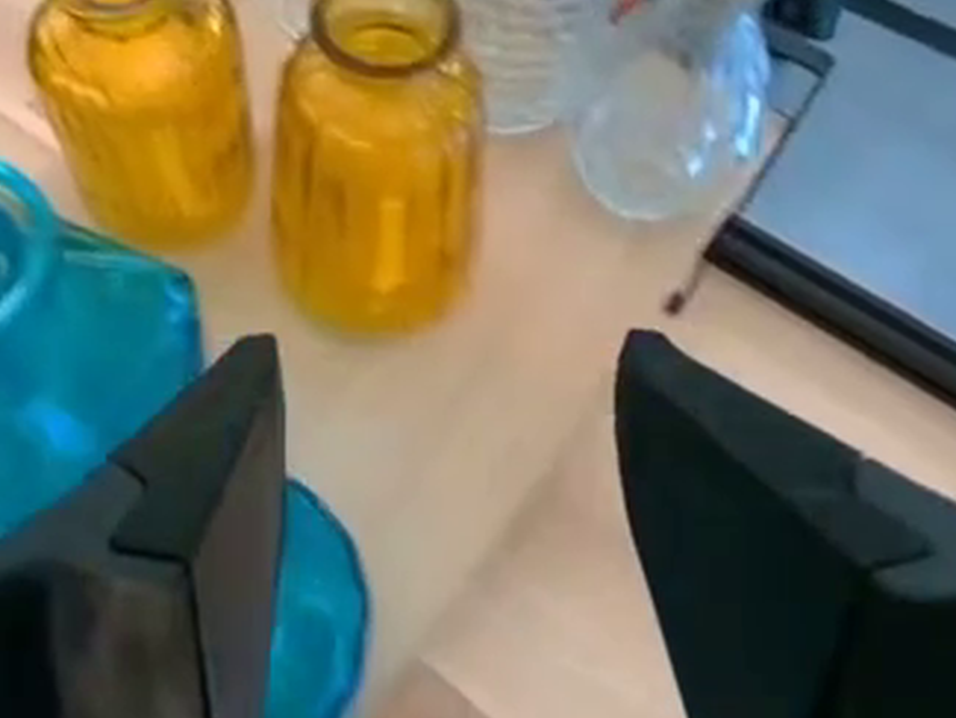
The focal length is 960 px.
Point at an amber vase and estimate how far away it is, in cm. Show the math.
Location: (380, 86)
Opposite edges: (278, 142), (481, 155)
Apparent size = √((481 - 278)² + (155 - 142)²) = 203 px
Real size ≈ 5.4 cm
Depth = focal length · real size / apparent size = 960 · 5.4 / 203 = 25.5 cm
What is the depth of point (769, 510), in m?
0.07
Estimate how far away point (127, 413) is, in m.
0.17
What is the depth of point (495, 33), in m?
0.29
